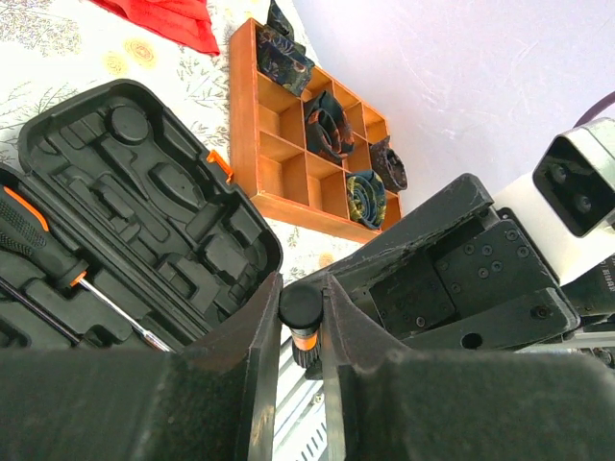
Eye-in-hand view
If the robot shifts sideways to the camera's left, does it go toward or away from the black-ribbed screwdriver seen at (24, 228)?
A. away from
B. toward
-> B
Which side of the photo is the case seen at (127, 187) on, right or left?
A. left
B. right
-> A
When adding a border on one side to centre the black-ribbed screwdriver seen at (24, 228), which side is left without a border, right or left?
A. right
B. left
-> A
